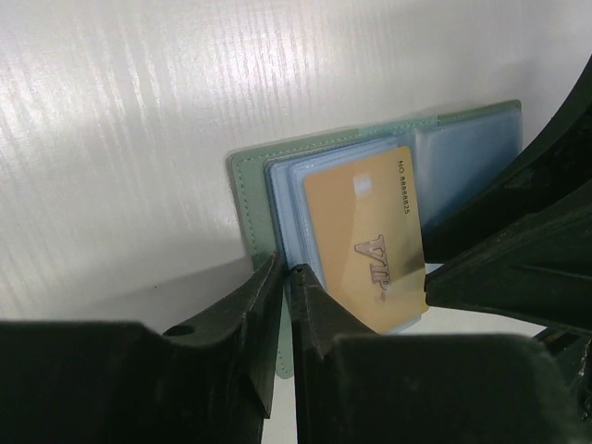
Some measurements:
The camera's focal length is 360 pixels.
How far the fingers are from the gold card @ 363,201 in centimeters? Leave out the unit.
4.6

